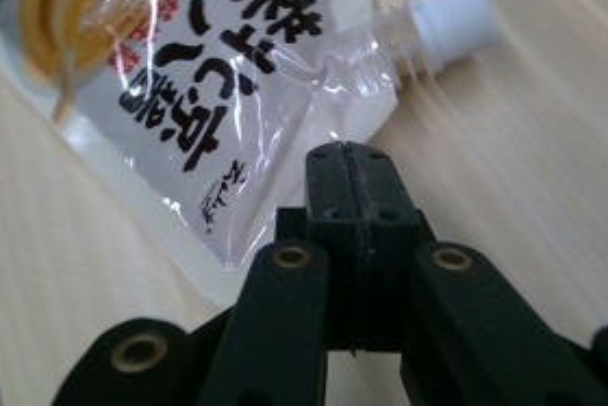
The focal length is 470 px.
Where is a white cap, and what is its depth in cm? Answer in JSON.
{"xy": [452, 14], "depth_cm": 11.9}
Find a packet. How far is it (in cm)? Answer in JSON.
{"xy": [157, 20], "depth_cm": 13.6}
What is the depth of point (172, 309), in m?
0.119
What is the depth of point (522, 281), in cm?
10.6
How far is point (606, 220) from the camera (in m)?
0.107
